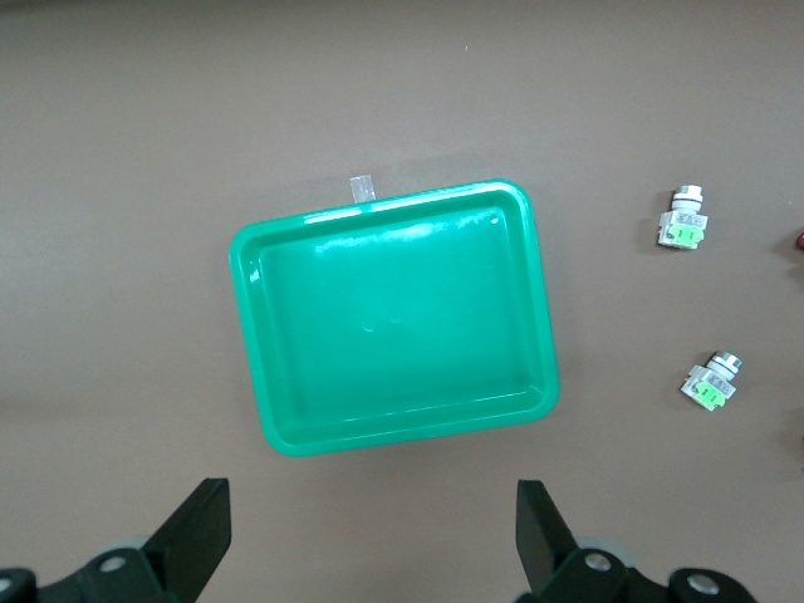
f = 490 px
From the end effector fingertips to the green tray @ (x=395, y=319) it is 39.5 cm.
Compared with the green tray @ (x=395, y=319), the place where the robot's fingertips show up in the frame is lower.
